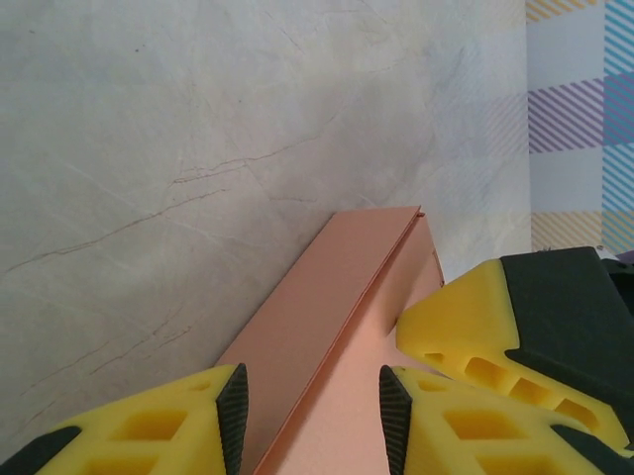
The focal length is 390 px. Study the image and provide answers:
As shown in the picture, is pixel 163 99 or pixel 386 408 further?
pixel 163 99

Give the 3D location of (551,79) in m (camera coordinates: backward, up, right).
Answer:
(-0.529, 0.219, 0.330)

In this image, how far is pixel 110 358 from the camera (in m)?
0.10

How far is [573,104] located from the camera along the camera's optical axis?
1.711 feet

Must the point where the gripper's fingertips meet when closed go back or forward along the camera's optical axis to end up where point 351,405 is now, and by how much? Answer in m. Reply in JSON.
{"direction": "forward", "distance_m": 0.024}

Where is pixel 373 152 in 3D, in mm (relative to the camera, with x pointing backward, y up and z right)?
(-202, 45, 32)

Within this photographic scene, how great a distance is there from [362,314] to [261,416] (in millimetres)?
42

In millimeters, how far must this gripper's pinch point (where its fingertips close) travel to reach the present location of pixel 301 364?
17

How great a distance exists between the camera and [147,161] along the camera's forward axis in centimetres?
10.8

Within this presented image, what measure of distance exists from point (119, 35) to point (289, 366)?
10.1 centimetres

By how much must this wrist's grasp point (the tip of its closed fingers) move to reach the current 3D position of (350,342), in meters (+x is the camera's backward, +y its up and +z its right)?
(-0.023, 0.004, 0.011)

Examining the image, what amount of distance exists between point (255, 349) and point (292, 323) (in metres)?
0.01

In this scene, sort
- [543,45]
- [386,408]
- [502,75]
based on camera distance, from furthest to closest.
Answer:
[543,45] > [502,75] > [386,408]

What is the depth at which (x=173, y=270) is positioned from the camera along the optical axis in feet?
0.38

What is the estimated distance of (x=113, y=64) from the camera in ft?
0.33

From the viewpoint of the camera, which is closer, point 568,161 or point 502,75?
point 502,75

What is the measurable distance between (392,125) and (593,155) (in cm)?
45.7

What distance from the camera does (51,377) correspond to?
91mm

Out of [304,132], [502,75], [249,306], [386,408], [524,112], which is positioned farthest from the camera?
[524,112]

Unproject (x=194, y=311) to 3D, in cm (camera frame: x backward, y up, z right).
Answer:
(-12.1, -2.3, -3.6)

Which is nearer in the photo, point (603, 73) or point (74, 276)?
point (74, 276)

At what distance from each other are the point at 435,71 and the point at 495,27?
17.1 cm

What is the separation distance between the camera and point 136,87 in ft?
0.34

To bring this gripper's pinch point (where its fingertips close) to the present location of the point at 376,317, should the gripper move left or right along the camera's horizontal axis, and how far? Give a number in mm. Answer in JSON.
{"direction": "right", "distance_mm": 20}

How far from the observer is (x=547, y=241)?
0.58 metres

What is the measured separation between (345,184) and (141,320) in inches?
4.31

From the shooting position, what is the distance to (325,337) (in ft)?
0.37
